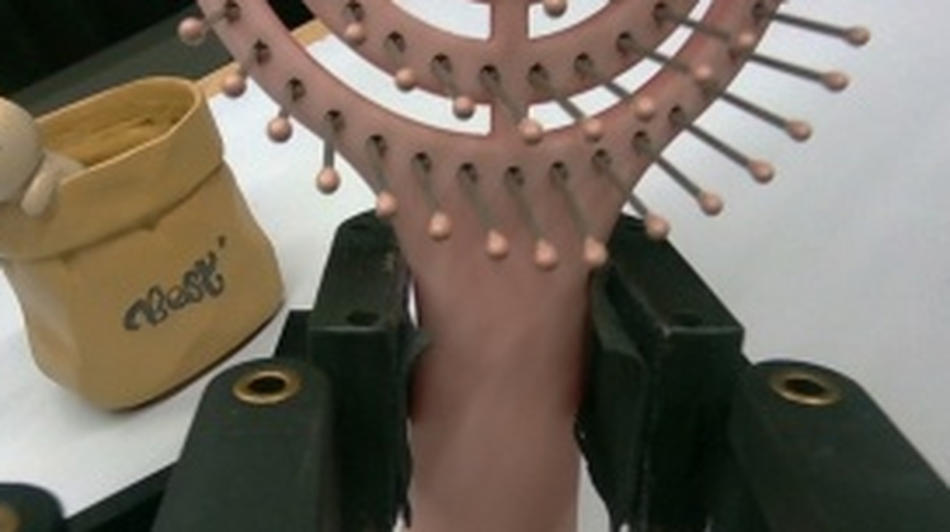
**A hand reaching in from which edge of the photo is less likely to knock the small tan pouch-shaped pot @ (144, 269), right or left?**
right

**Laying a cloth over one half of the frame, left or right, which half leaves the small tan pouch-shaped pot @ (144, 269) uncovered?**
right

